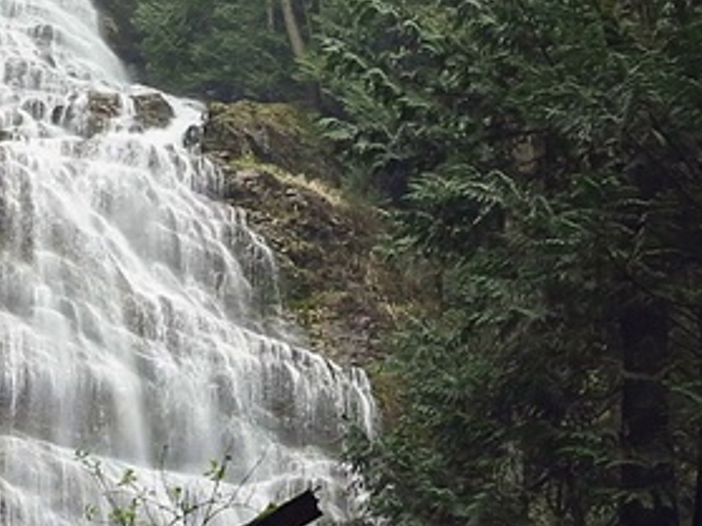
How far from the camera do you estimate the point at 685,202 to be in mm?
6491

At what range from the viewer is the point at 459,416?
7.46 metres

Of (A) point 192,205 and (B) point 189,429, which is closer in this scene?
(B) point 189,429

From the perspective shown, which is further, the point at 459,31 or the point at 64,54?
the point at 64,54

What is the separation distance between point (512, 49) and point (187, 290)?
1396cm

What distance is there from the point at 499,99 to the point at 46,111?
19.5m

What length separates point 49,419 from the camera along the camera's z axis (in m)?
16.6

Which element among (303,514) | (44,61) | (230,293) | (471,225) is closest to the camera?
(303,514)

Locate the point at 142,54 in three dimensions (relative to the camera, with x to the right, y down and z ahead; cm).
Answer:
(-596, -596, 3463)

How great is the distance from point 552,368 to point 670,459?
883 millimetres

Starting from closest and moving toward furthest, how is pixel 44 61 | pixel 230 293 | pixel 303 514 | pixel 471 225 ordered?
1. pixel 303 514
2. pixel 471 225
3. pixel 230 293
4. pixel 44 61

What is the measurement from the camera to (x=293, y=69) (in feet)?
95.8

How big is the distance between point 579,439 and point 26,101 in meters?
20.8

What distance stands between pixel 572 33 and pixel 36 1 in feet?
98.6

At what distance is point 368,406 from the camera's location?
1935 centimetres

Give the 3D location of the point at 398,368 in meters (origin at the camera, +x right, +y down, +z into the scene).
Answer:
(0.38, 0.85, 9.90)

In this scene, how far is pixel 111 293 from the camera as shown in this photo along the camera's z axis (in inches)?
776

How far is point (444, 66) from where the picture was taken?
7.74m

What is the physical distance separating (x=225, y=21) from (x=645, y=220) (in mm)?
25624

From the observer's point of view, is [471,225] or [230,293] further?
[230,293]

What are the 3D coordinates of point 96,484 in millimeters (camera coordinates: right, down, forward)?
(-3186, 2773, 15241)

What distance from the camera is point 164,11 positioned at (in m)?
31.7

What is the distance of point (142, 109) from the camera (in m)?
26.6
